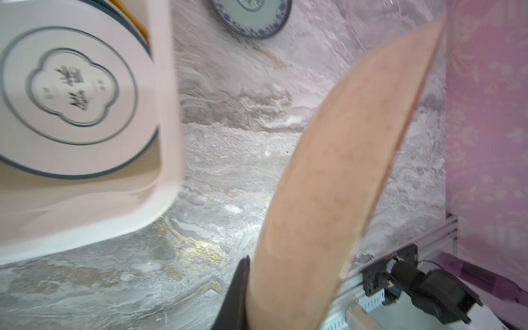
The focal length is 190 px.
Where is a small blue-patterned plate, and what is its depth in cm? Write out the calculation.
Location: (255, 18)
Opposite edges: (220, 19), (287, 19)
Size in pixels = 287 - 220 = 67 px
Real size ≈ 11.7 cm
Distance from the camera = focal length · real size / size in pixels = 190 · 11.7 / 67 = 33.2 cm
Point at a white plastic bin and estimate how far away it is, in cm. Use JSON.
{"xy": [116, 210], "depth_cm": 12.6}
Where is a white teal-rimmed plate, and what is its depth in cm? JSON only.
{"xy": [79, 118], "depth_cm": 20.5}
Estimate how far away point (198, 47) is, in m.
0.292
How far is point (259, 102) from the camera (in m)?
0.334
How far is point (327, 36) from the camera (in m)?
0.373
